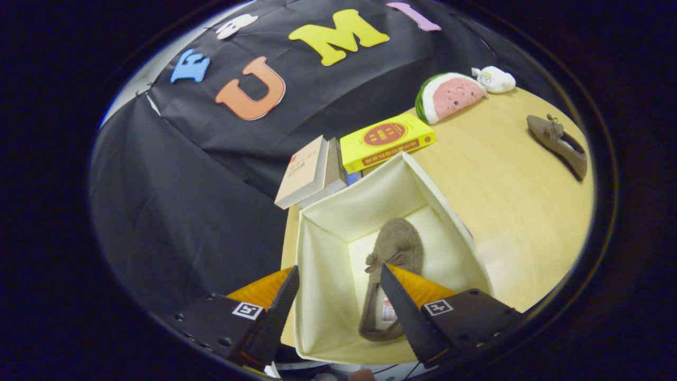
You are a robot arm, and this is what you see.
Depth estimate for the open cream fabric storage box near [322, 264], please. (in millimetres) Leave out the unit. 241
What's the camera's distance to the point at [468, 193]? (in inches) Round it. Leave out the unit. 11
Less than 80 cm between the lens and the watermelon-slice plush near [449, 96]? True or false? true
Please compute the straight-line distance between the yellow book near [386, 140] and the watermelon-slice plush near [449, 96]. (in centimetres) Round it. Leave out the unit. 28
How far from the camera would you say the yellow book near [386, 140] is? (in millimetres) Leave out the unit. 442
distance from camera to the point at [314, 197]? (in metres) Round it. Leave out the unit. 0.47
